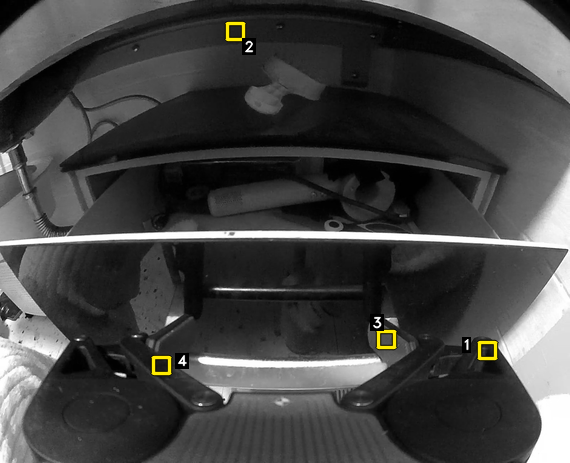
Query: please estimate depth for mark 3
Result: Approximately 4 in.
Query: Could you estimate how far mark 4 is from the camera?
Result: Approximately 3 in.
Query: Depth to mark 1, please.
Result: Approximately 3 in.
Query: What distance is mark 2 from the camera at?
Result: Approximately 15 in.
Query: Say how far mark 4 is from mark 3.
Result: Approximately 4 in.
